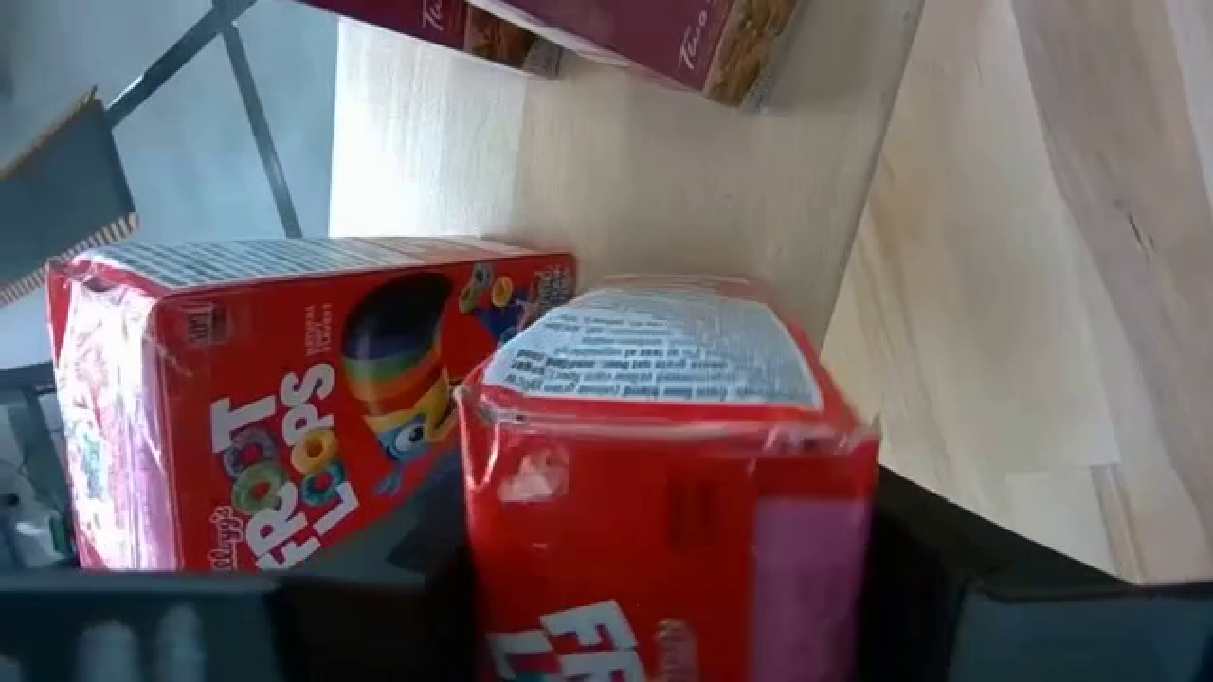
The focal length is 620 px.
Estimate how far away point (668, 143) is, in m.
0.172
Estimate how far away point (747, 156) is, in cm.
16.3
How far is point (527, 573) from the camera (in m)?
0.063
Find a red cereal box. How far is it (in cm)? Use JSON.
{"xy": [671, 448], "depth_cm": 5.9}
